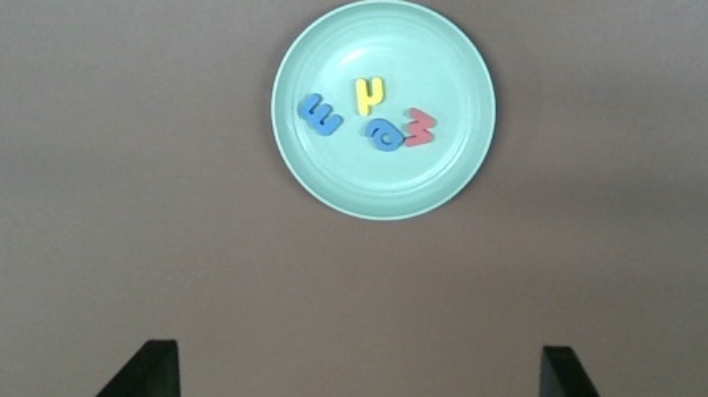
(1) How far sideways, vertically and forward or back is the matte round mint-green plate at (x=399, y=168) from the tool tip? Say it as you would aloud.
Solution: right by zero inches, then up by zero inches, then forward by sixteen inches
